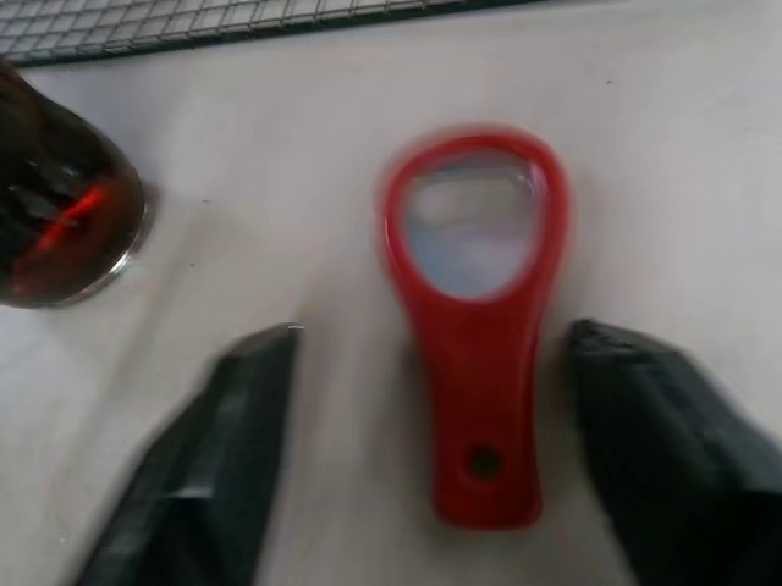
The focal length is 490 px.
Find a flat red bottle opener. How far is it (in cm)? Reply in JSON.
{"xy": [477, 318], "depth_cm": 9.7}
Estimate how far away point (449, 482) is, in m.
0.09
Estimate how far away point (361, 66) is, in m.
0.14
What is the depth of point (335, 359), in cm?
10.9
